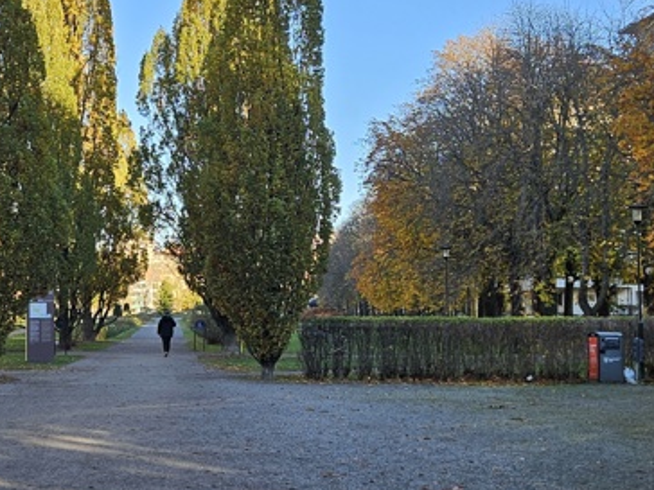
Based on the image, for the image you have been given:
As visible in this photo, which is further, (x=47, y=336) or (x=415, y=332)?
(x=47, y=336)

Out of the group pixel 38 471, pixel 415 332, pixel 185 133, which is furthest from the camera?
pixel 185 133

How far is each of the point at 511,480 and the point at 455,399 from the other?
32.1 ft

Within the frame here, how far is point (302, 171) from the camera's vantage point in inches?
944

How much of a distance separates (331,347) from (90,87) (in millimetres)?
21882

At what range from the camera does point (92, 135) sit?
1641 inches

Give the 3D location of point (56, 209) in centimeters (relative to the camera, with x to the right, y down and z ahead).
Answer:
(-779, -104, 2718)

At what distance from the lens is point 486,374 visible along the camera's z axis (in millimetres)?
24465

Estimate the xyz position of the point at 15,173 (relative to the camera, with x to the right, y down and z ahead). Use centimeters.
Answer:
(-783, -181, 2358)

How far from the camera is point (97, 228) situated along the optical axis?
1622 inches

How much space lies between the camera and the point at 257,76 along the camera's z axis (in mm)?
24235

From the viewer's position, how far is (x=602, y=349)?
2406 cm

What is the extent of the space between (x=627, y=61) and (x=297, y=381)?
10998 millimetres

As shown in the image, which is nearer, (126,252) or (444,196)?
(444,196)

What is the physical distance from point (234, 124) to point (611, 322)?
35.6 ft

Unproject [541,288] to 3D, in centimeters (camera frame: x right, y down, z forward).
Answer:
(704, 145, 3427)

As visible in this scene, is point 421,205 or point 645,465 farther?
point 421,205

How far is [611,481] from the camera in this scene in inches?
375

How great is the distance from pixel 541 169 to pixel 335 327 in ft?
37.6

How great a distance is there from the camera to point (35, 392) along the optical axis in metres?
19.4

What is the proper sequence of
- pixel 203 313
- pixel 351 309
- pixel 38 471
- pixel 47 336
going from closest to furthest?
pixel 38 471, pixel 47 336, pixel 203 313, pixel 351 309

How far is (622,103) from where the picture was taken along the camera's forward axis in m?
24.4

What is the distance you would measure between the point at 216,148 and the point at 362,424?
12.2 m
